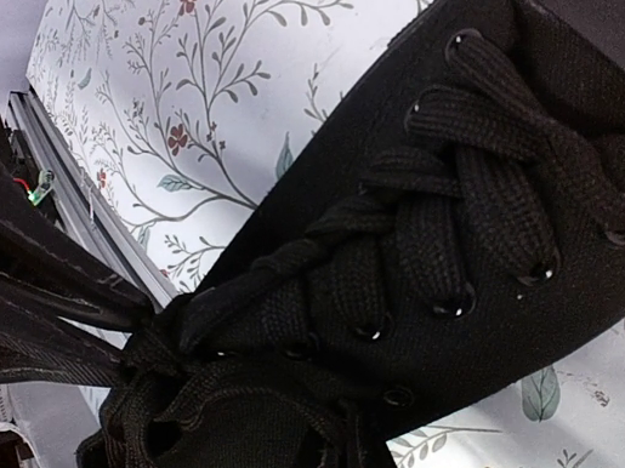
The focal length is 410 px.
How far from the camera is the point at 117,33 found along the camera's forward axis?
242 millimetres

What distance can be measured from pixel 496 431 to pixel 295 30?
15.7 centimetres

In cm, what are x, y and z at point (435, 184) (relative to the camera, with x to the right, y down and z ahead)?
(2.1, -0.8, 6.7)

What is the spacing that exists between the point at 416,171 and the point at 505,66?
2.5 centimetres

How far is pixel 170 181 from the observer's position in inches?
7.77

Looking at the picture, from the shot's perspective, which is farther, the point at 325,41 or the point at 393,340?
the point at 325,41

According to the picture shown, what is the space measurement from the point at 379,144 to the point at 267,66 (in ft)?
0.293

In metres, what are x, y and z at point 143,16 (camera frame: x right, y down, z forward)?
(-0.107, -0.133, 0.219)

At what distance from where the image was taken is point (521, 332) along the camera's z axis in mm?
67

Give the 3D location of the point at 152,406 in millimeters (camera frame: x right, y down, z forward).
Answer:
(-36, 39, 84)

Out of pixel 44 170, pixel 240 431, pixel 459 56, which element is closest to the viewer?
pixel 459 56

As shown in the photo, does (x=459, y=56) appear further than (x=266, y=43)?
No

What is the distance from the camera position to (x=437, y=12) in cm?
7.9

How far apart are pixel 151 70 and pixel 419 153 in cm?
19.4

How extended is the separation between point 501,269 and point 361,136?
0.046 meters

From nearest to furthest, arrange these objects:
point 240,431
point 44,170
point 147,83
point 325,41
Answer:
point 240,431 < point 325,41 < point 147,83 < point 44,170

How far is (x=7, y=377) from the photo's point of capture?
94 millimetres

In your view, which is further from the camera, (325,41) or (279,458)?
(325,41)

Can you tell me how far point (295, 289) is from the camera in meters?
0.076

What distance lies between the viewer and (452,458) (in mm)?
117

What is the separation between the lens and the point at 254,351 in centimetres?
8.2

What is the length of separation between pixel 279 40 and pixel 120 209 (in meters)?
0.143

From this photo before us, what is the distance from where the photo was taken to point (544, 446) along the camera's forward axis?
9.9 cm
